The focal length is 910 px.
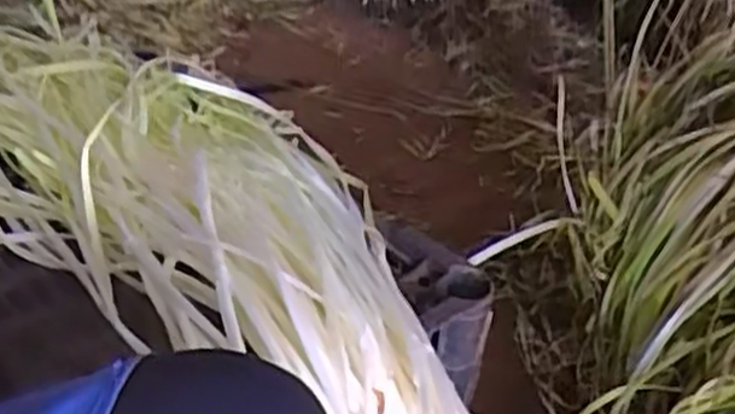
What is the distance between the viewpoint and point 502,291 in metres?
1.18

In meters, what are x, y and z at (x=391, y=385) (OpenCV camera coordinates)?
(0.015, 0.113, 0.573)

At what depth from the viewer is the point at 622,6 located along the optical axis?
73.71 inches

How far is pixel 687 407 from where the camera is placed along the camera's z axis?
654mm

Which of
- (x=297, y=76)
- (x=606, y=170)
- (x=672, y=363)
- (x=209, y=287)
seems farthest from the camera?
(x=297, y=76)

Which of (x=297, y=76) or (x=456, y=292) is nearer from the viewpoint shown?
(x=456, y=292)

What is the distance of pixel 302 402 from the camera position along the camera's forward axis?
1.336 ft

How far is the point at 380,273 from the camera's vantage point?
0.66 meters

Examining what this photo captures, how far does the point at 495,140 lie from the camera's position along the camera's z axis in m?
1.49

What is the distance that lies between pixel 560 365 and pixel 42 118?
63.0 centimetres

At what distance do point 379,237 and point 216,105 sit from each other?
0.625 ft

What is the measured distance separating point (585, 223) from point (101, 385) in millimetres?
545

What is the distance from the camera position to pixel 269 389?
16.09 inches

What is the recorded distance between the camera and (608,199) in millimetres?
783

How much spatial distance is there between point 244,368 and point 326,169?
14.98 inches

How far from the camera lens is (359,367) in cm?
57.5

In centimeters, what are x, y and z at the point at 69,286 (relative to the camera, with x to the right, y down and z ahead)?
(-21.8, 5.8, 65.4)

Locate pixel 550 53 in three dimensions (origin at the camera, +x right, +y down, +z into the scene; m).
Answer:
(0.340, -0.284, 1.726)

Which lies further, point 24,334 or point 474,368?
point 474,368

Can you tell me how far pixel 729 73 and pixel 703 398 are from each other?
11.30 inches

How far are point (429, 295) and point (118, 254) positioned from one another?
23.5cm

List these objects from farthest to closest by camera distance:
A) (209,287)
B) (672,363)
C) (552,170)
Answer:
1. (552,170)
2. (672,363)
3. (209,287)

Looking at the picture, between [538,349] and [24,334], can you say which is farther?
[538,349]
